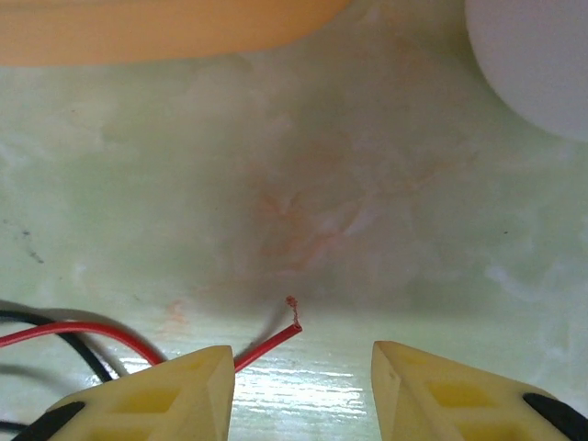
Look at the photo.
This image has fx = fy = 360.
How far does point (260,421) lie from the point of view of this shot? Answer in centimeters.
12.3
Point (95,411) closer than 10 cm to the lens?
yes
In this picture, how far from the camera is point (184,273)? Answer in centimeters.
11.6
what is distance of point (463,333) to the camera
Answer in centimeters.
11.9
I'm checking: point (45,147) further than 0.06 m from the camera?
yes
